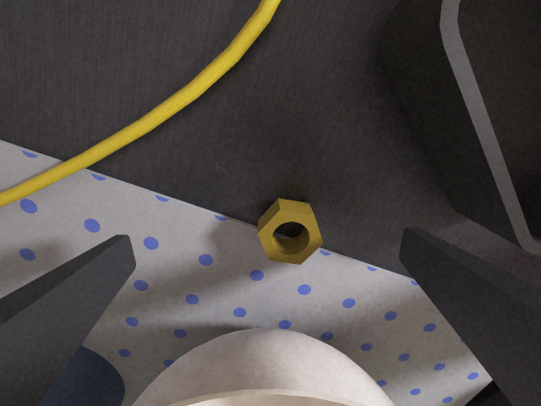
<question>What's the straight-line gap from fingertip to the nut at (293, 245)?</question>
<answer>The nut at (293, 245) lies roughly 0.8 in from the fingertips.</answer>
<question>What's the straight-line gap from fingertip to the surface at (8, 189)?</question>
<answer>The surface at (8, 189) lies roughly 4.7 in from the fingertips.</answer>
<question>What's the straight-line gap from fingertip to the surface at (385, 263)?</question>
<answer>The surface at (385, 263) lies roughly 2.9 in from the fingertips.</answer>
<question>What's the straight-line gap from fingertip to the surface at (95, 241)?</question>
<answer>The surface at (95, 241) lies roughly 3.5 in from the fingertips.</answer>
